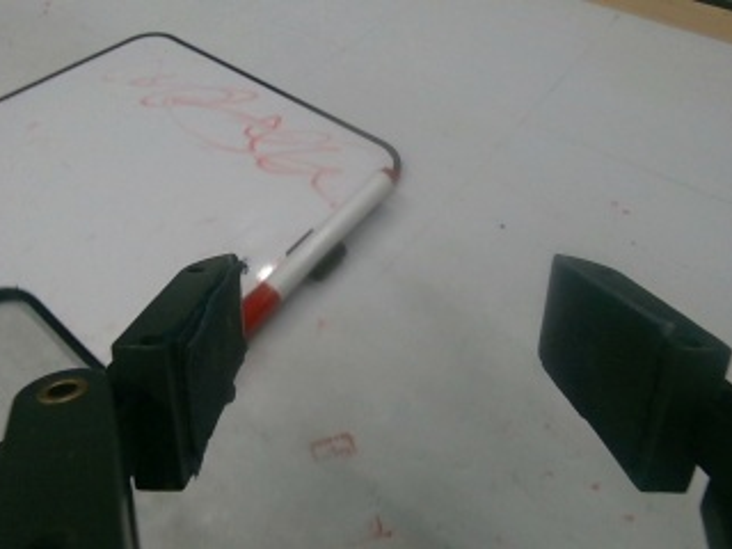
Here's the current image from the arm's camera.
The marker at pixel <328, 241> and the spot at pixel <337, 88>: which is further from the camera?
the spot at pixel <337, 88>
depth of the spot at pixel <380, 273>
201 mm
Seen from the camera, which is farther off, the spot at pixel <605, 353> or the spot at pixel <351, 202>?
the spot at pixel <351, 202>
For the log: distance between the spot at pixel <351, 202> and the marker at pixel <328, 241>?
25 mm
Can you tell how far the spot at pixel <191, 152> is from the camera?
239 mm
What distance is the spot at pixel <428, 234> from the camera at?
214 mm
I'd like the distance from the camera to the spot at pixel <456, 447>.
159 mm
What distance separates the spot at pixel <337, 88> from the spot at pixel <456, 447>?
206 mm
